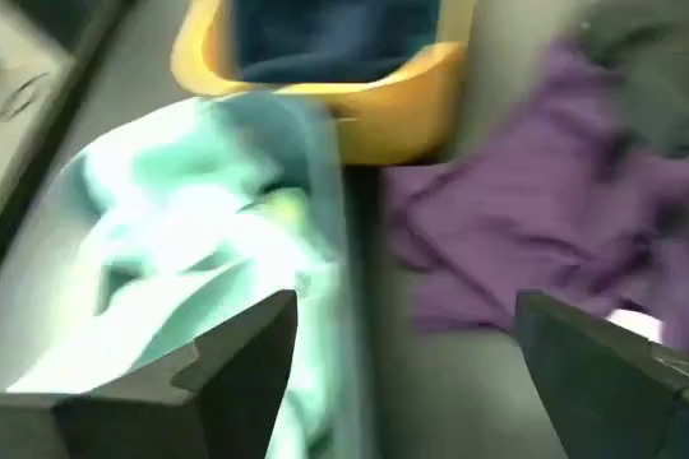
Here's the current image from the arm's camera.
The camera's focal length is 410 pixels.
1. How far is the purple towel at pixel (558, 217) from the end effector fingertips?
Approx. 21.4 centimeters.
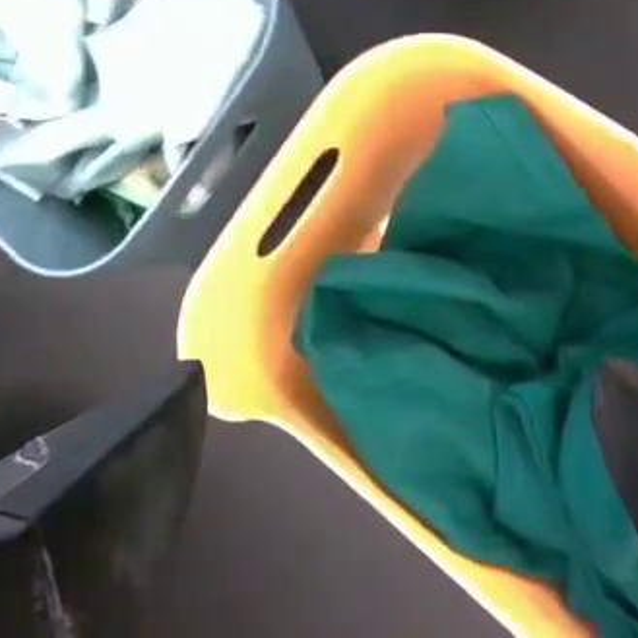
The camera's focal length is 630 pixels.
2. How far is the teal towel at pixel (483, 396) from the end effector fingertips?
Approx. 19.4 centimeters.
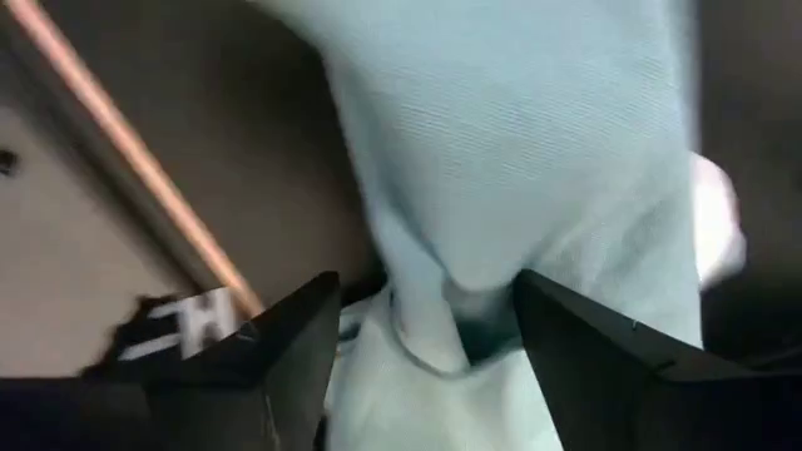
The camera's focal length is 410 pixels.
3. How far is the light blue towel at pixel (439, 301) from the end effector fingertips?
Approx. 0.2 centimeters.
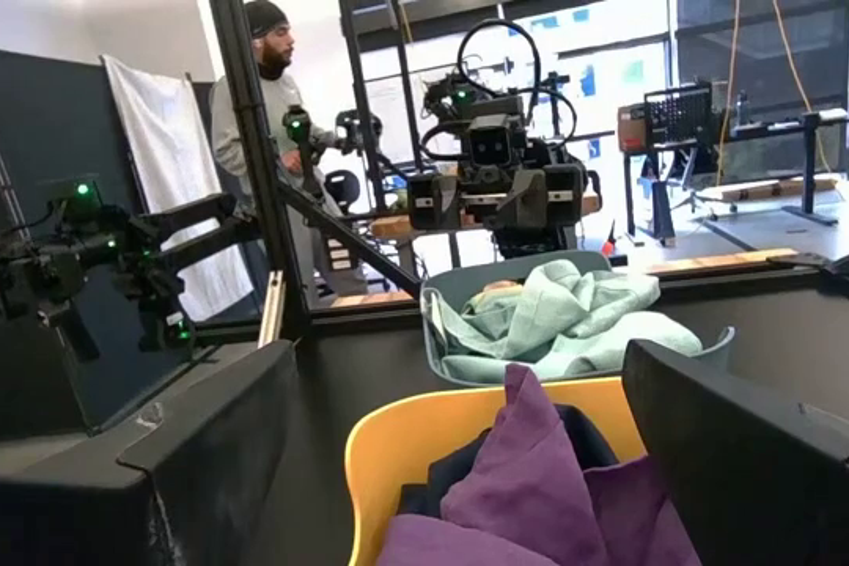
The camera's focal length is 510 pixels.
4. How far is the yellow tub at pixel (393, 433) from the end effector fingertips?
Approx. 17.0 centimeters.
